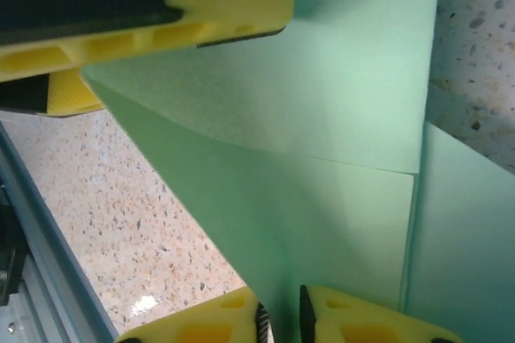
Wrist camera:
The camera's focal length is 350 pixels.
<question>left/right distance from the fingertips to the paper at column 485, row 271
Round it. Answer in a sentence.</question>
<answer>The left-right offset of the paper at column 485, row 271 with respect to the end effector is 2 inches right.</answer>
